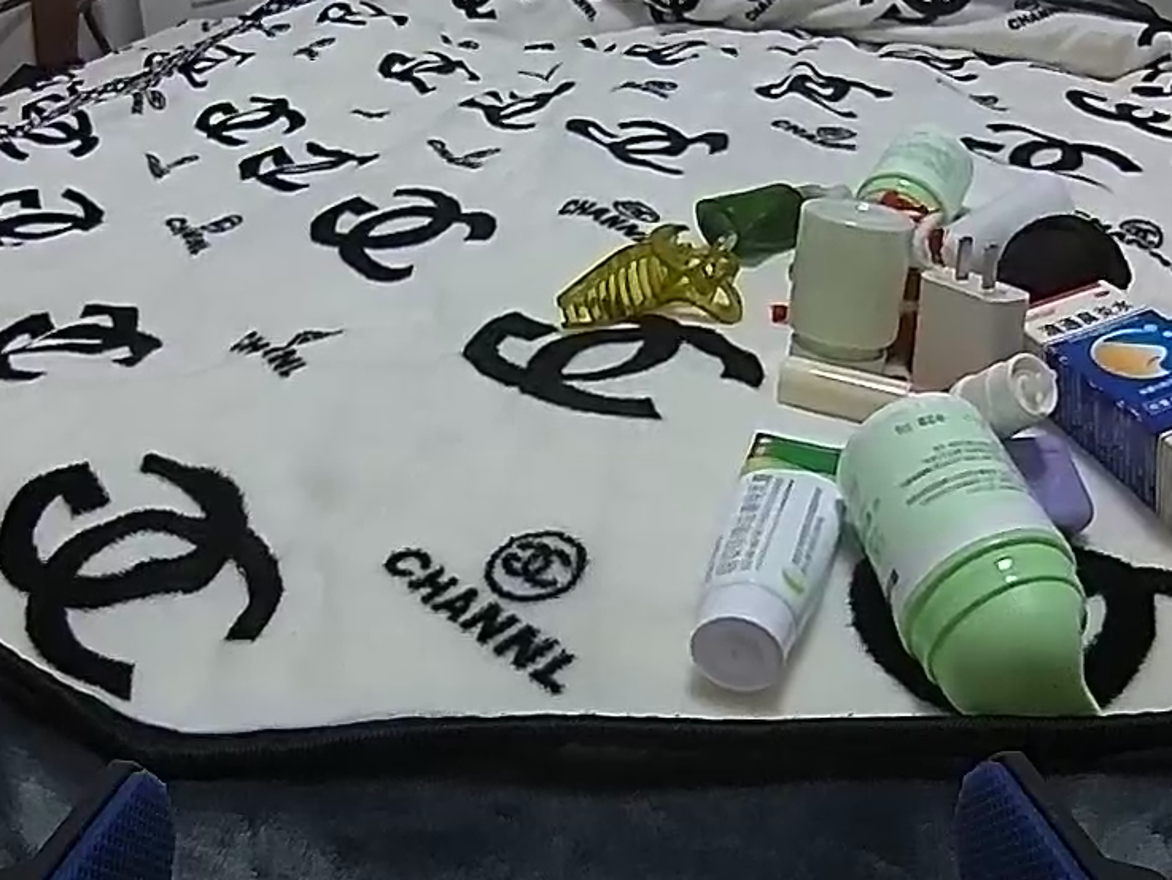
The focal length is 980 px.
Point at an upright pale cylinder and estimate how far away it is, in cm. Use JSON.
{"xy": [846, 279], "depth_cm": 32.5}
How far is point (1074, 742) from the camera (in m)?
0.20
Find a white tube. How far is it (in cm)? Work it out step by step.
Position in the image: (767, 570)
Edge pixels: (716, 545), (824, 586)
Span in pixels = sqrt((824 - 716)**2 + (586 - 545)**2) = 116 px
Physical span ~ 2.9 cm
Depth = focal length * physical span / span in pixels = 980 * 2.9 / 116 = 24.5 cm
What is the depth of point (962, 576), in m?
0.21
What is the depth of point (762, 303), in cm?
39.9
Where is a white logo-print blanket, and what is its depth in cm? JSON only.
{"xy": [247, 363], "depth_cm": 39.0}
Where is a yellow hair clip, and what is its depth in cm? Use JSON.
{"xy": [652, 287], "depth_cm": 40.5}
